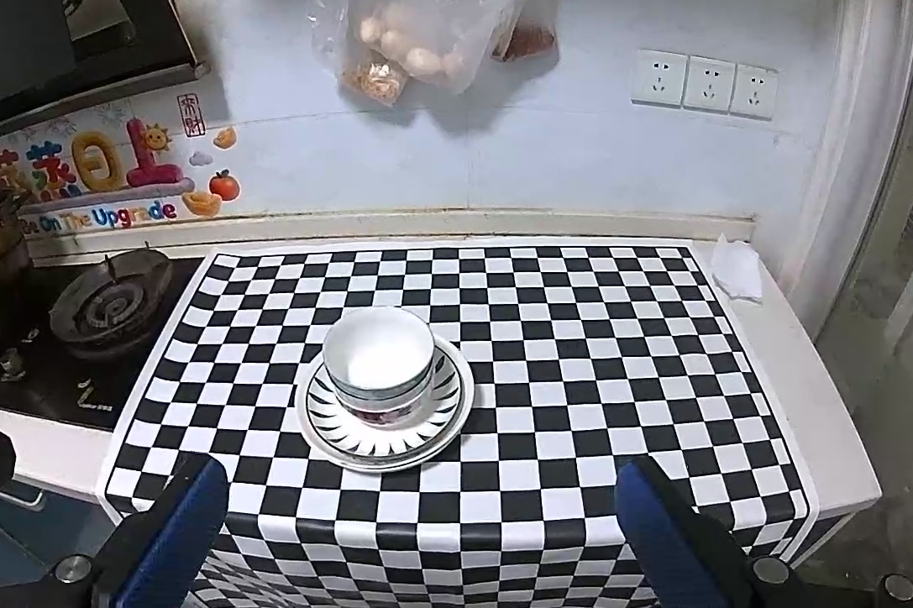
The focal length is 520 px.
width of the top bowl at (379, 350)? [millimeters] I'd put it at 108 mm.
Measure the straight-line distance from the plate at (332, 430) to the top bowl at (379, 350). [millimeters] Around 110 mm.
